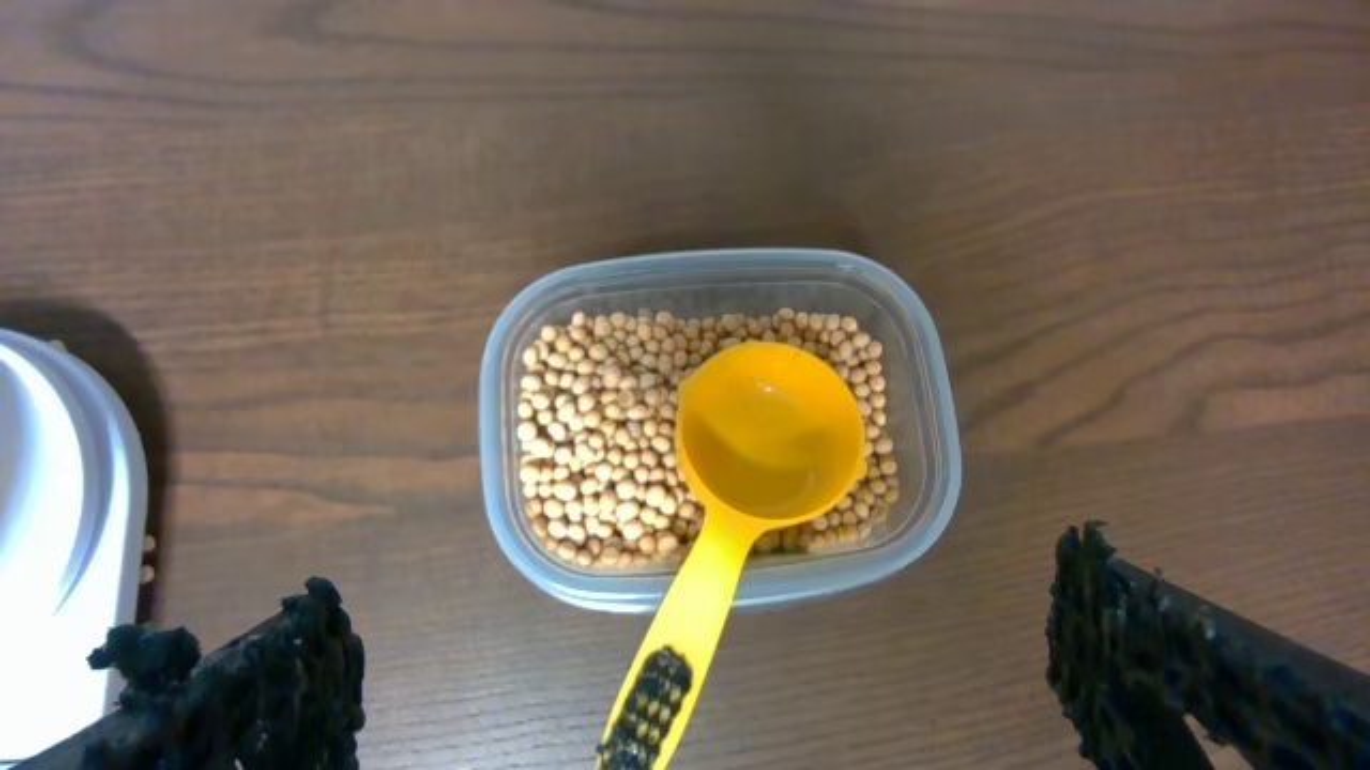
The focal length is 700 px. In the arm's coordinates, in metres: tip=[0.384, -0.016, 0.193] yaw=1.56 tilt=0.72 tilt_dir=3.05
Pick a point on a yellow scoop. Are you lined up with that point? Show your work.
Yellow scoop: at (767, 424)
Spot straight below the gripper: (651, 608)
Error right in the image ≈ 0.040 m
Error up in the image ≈ 0.062 m
Image right, in the arm's axes = (cos(yaw), sin(yaw)) = (cos(1.56), sin(1.56)) = (0.011, 1.000)
Image up, in the arm's axes = (-sin(yaw), cos(yaw)) = (-1.000, 0.011)
Move = error right × image right + error up × image up = 0.040 × (0.011, 1.000) + 0.062 × (-1.000, 0.011) = (-0.062, 0.041) m
Goal = tip + move = (0.384, -0.016) + (-0.062, 0.041) = (0.322, 0.025) m
Distance to move = √((-0.062)² + 0.041²) = 0.074 m
Lined up (within 0.02 m)? 0.074 ≥ 0.02, so no
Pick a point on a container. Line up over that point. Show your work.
Container: at (754, 281)
Spot straight below the gripper: (651, 608)
Error right in the image ≈ 0.036 m
Error up in the image ≈ 0.114 m
Image right, in the arm's axes = (cos(yaw), sin(yaw)) = (cos(1.56), sin(1.56)) = (0.011, 1.000)
Image up, in the arm's axes = (-sin(yaw), cos(yaw)) = (-1.000, 0.011)
Move = error right × image right + error up × image up = 0.036 × (0.011, 1.000) + 0.114 × (-1.000, 0.011) = (-0.114, 0.037) m
Goal = tip + move = (0.384, -0.016) + (-0.114, 0.037) = (0.270, 0.021) m
Distance to move = √((-0.114)² + 0.037²) = 0.120 m
Already lined up (within 0.02 m)? 0.120 ≥ 0.02, so no
